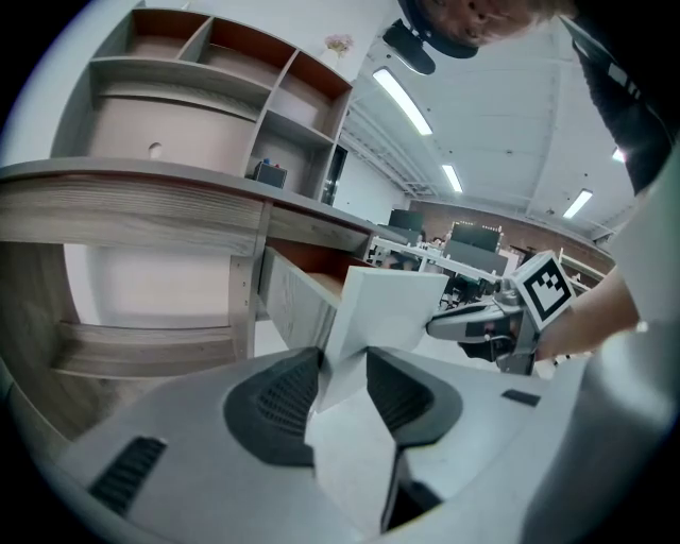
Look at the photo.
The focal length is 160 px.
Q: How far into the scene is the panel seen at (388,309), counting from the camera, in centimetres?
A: About 11.2 centimeters.
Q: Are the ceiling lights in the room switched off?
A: No, the ceiling lights are on.
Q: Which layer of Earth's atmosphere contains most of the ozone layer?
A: The stratosphere
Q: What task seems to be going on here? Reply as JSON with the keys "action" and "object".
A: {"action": "opening or closing", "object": "desk drawer"}
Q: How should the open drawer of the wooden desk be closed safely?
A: Push it gently and straight in by its front, keeping fingers and grippers clear of the gap.
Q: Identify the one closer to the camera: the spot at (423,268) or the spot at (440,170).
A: The spot at (423,268).
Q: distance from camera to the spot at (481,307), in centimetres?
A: About 18.9 centimeters.
